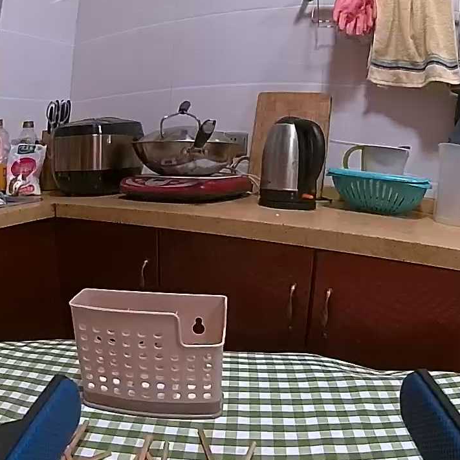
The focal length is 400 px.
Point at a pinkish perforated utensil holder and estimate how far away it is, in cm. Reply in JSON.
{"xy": [147, 350], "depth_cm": 44.3}
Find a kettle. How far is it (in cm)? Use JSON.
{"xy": [295, 145], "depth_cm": 93.2}
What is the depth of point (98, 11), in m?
1.45
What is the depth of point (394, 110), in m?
1.12
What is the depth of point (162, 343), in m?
0.44
